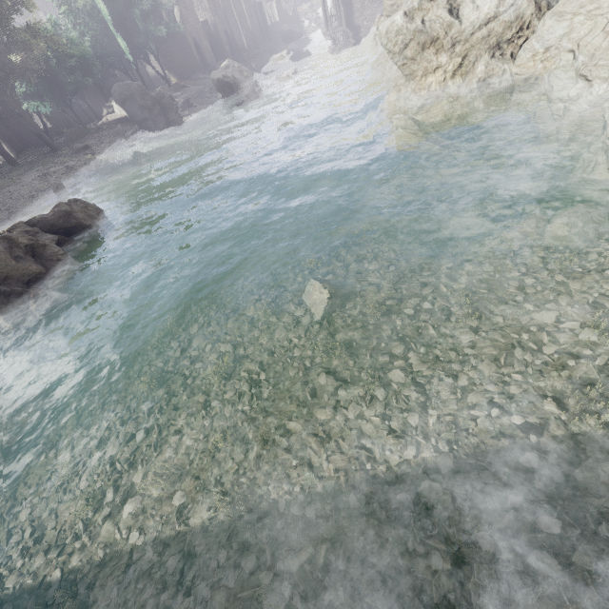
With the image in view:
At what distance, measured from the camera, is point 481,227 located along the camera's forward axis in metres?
6.98

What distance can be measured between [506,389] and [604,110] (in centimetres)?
605

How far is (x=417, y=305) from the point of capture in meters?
4.51

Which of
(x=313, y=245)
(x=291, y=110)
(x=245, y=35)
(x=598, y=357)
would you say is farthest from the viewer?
(x=245, y=35)

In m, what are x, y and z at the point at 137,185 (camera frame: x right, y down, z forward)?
(-8.72, -6.24, 15.91)

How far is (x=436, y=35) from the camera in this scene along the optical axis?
7.73 meters

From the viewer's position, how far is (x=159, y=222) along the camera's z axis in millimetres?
10484

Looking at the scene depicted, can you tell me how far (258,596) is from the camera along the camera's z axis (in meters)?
2.79

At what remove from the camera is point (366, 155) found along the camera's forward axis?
10641 millimetres

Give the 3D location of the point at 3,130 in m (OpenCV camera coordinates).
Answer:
(-34.83, -20.09, 35.22)

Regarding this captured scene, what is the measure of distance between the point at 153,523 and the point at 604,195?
349 inches

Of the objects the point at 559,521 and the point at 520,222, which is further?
the point at 520,222

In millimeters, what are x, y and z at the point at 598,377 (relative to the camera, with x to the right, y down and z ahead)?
(2954, 733, 3064)

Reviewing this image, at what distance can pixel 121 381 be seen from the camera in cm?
577

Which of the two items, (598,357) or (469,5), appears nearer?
(598,357)

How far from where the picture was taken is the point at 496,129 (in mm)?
7668

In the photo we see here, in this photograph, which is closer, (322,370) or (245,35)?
(322,370)

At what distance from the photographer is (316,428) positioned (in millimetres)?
3707

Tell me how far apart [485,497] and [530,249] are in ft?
13.8

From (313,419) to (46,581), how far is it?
146 inches

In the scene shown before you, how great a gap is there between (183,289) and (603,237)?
7.87 m

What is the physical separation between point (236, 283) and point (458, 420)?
493 centimetres

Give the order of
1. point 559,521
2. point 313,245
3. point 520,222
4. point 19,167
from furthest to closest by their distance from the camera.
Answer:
point 19,167 > point 313,245 > point 520,222 > point 559,521
